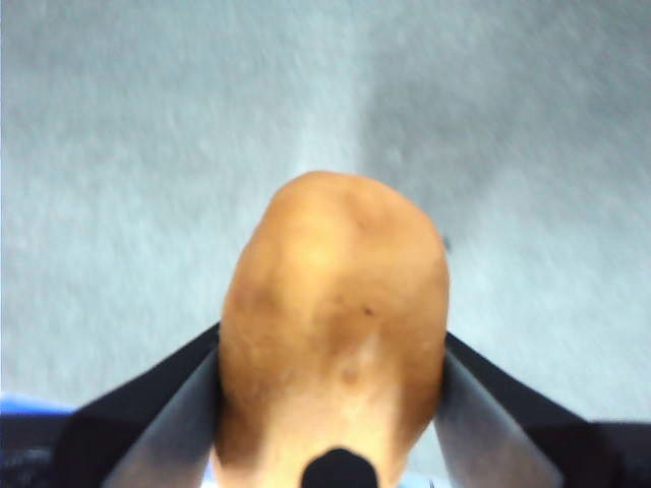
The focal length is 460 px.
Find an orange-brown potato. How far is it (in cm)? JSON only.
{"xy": [336, 314], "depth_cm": 8.7}
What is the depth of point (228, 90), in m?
0.21
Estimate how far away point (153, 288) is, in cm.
23.1
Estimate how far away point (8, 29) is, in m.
0.21
